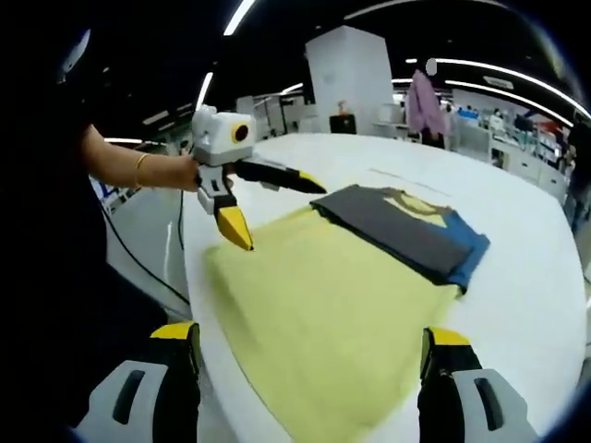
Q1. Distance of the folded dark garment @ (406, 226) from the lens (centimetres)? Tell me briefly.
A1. In this image, the depth of the folded dark garment @ (406, 226) is roughly 29.7cm.

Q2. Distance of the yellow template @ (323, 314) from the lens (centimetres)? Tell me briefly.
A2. In this image, the depth of the yellow template @ (323, 314) is roughly 20.2cm.

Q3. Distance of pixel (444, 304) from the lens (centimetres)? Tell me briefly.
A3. In this image, the depth of pixel (444, 304) is roughly 17.5cm.

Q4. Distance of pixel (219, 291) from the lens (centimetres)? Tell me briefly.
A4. In this image, the depth of pixel (219, 291) is roughly 25.2cm.

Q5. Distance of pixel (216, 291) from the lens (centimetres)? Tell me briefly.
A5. In this image, the depth of pixel (216, 291) is roughly 25.3cm.

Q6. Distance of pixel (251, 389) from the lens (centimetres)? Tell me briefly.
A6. In this image, the depth of pixel (251, 389) is roughly 14.0cm.

